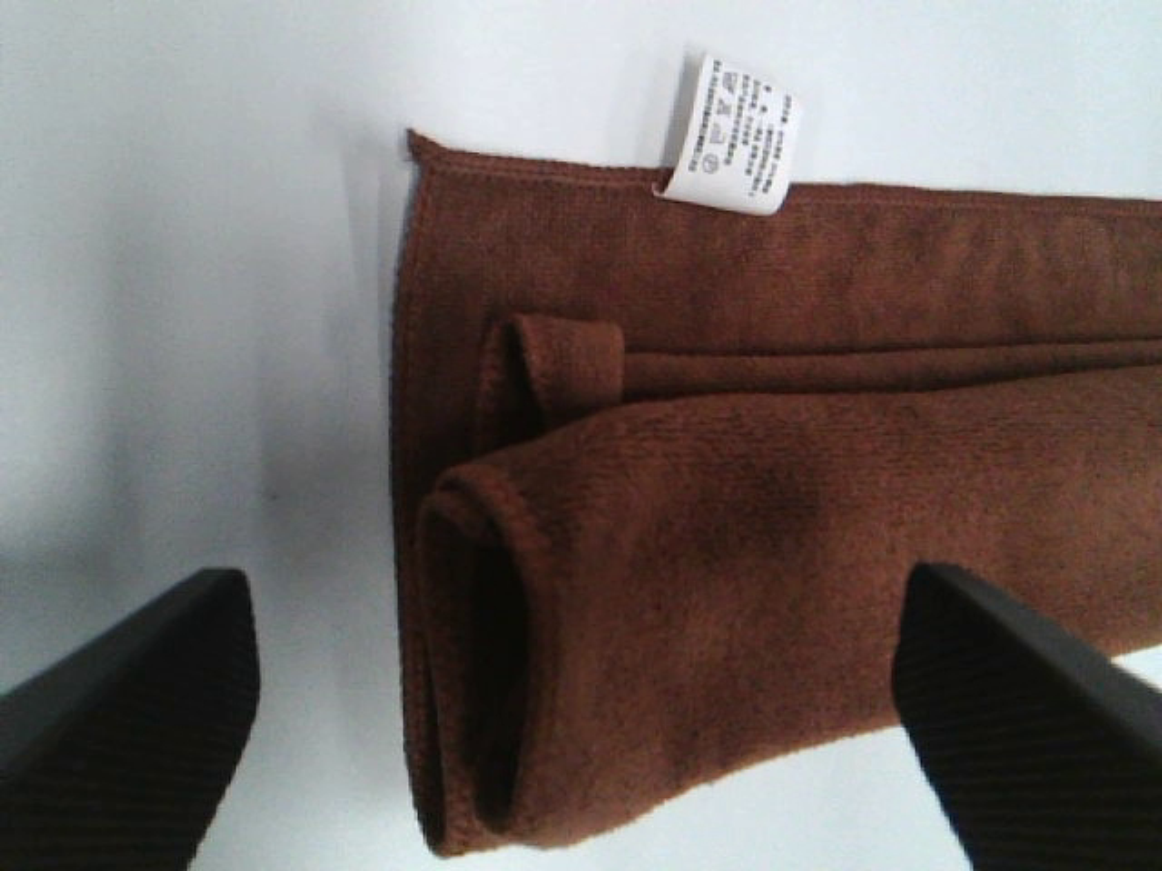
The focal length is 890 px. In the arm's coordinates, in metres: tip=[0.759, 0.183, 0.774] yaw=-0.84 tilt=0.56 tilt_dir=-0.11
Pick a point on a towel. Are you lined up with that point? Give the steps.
Towel: at (687, 427)
Going straight down, the gripper lands at: (565, 624)
Error right in the picture ≈ 0.029 m
Error up in the picture ≈ 0.026 m
Picture right, in the arm's axes = (cos(yaw), sin(yaw)) = (cos(-0.84), sin(-0.84)) = (0.667, -0.745)
Picture up, in the arm's axes = (-sin(yaw), cos(yaw)) = (0.745, 0.667)
Move = error right * picture right + error up * picture up = 0.029 * (0.667, -0.745) + 0.026 * (0.745, 0.667) = (0.039, -0.004) m
New position = tip + move = (0.759, 0.183) + (0.039, -0.004) = (0.798, 0.179) m
Length of the move = sqrt(0.039^2 + (-0.004)^2) = 0.039 m
Lined up (within 0.02 m)? 0.039 >= 0.02, so no
